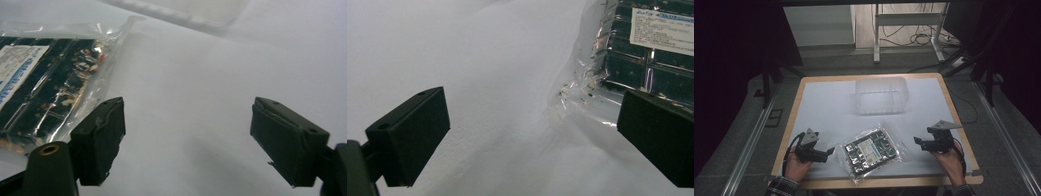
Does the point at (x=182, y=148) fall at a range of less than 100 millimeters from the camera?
No.

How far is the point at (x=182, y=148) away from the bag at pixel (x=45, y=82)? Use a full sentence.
Between the point at (x=182, y=148) and the bag at pixel (x=45, y=82), the distance is 151 millimeters.

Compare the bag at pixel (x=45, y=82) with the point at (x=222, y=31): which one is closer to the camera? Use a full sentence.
Looking at the bag at pixel (x=45, y=82) and the point at (x=222, y=31), what sits nearer the lens is the bag at pixel (x=45, y=82).

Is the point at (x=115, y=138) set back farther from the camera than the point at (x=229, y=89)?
No.

